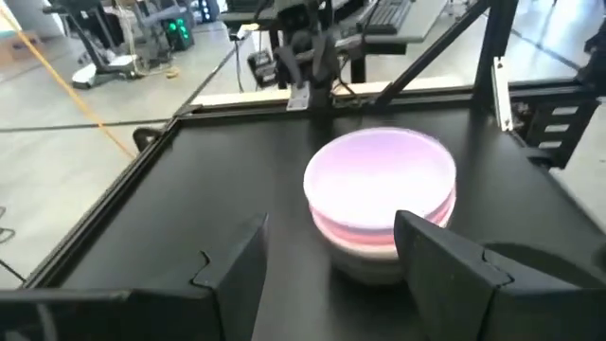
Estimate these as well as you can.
Input: What is the forward (approach-axis) distance from the jaw tips to the pink bowl seen at x=382, y=171 in centimeters? Number only.
Output: 24.6
Input: Sideways distance, fingertips to the pink bowl seen at x=382, y=171 in centimeters? Number only. Use signs: + is right.
Output: +7.9
